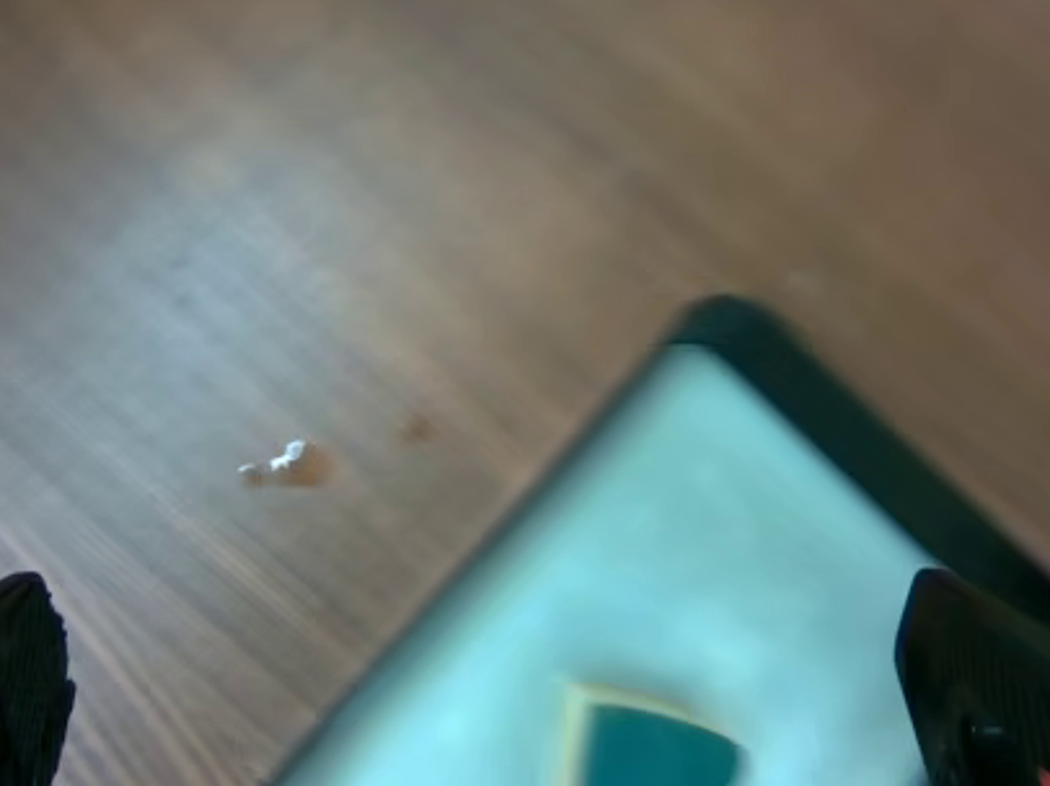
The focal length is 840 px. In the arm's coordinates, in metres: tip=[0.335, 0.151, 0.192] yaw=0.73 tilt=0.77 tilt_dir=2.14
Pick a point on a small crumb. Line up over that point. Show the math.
Small crumb: at (283, 469)
Where the gripper would land: (383, 596)
Gap right in the image: about -0.036 m
Gap up in the image: about 0.042 m
Image right, in the arm's axes = (cos(yaw), sin(yaw)) = (cos(0.73), sin(0.73)) = (0.745, 0.667)
Image up, in the arm's axes = (-sin(yaw), cos(yaw)) = (-0.667, 0.745)
Move = gap right * image right + gap up * image up = -0.036 * (0.745, 0.667) + 0.042 * (-0.667, 0.745) = (-0.055, 0.007) m
Goal = tip + move = (0.335, 0.151) + (-0.055, 0.007) = (0.280, 0.158) m
Length of the move = sqrt((-0.055)^2 + 0.007^2) = 0.055 m
Lined up already (within 0.02 m)? 0.055 >= 0.02, so no
